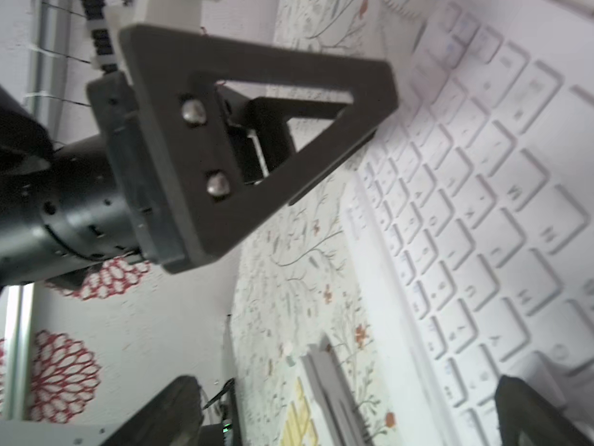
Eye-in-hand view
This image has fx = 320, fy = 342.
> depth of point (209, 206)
Approximately 9.9 cm.
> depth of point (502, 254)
Approximately 10.6 cm.
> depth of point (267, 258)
Approximately 47.2 cm.
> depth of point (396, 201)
Approximately 17.4 cm.
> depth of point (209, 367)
Approximately 83.4 cm.
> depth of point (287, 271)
Approximately 37.1 cm.
